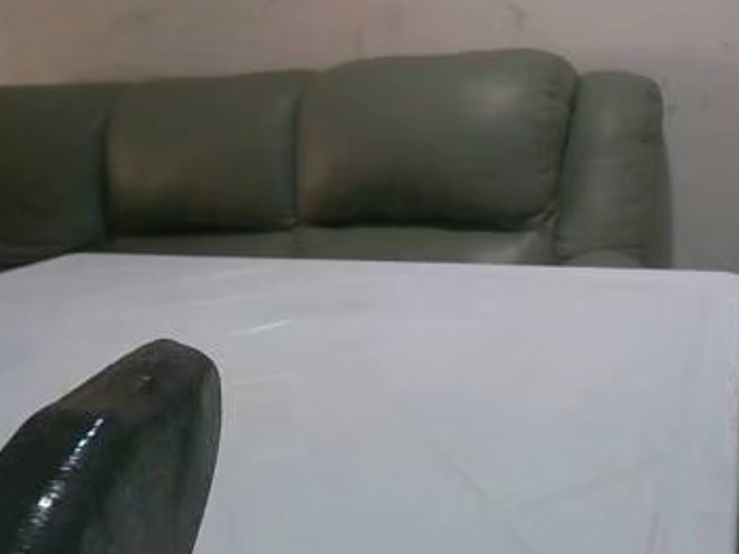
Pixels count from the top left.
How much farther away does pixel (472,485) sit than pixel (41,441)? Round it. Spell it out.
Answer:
thirty centimetres
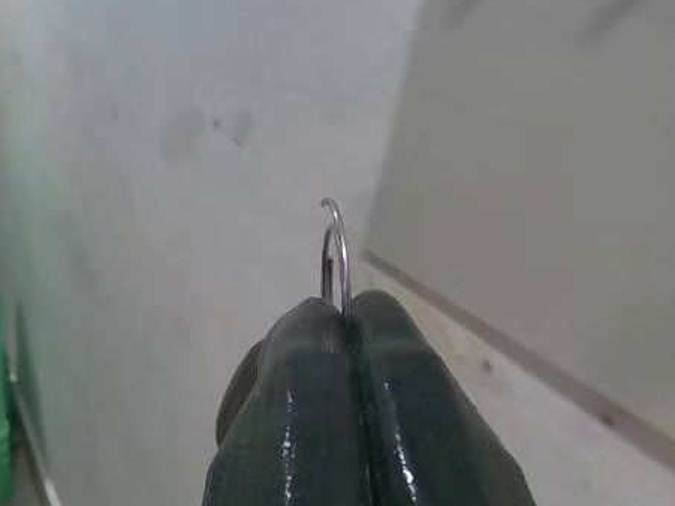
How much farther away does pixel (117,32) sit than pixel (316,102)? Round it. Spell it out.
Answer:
twenty-four centimetres
